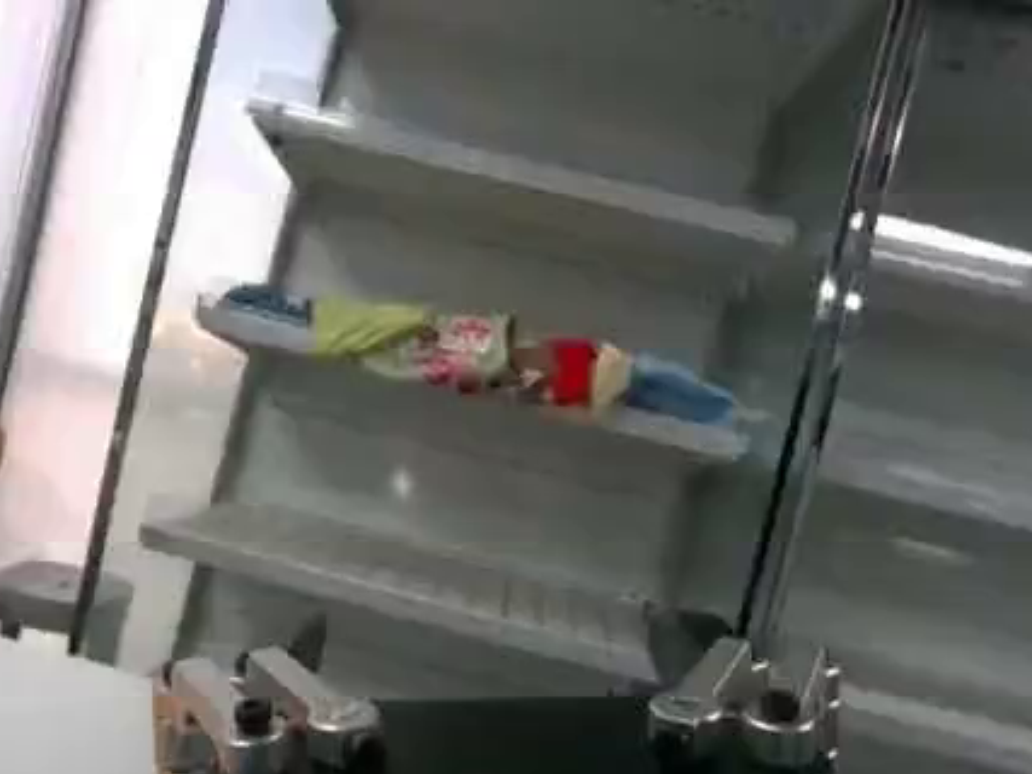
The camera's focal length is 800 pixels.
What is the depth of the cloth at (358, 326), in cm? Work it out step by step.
True size ~ 17.6 cm
Endpoints: (312, 326), (424, 326)
Apparent size = 424 - 312 = 112 px
Distance from the camera = focal length * true size / apparent size = 800 * 17.6 / 112 = 125.7 cm
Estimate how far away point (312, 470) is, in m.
1.62
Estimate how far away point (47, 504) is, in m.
1.92
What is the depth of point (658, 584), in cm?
157.4
